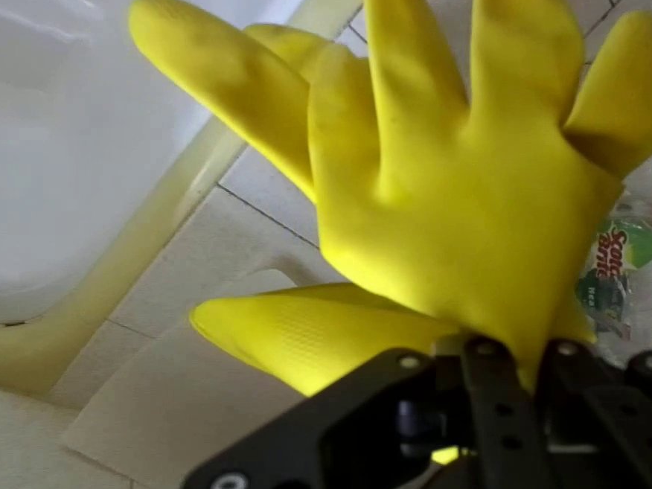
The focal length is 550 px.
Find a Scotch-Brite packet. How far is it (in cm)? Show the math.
Position in the image: (631, 243)
Opposite edges: (597, 325), (642, 212)
Apparent size = √((642 − 597)² + (325 − 212)²) = 122 px
Real size ≈ 9.4 cm
Distance from the camera = focal length × real size / apparent size = 550 × 9.4 / 122 = 42.4 cm
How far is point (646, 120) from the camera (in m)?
0.152
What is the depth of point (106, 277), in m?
0.319
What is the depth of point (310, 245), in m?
0.340
